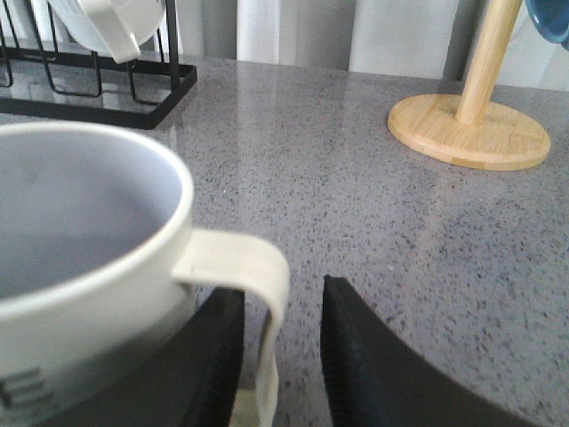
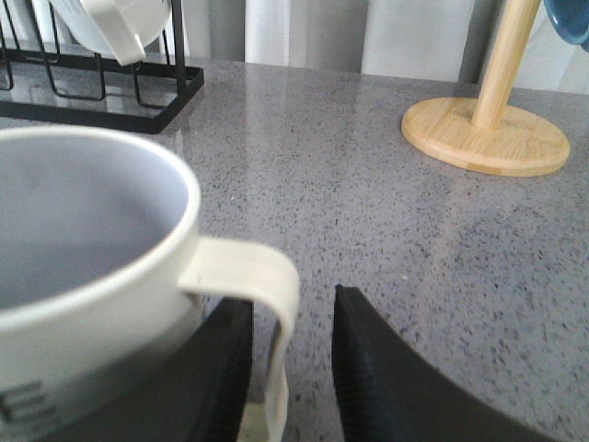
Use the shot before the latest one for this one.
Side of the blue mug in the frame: right.
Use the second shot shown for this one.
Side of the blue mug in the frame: right.
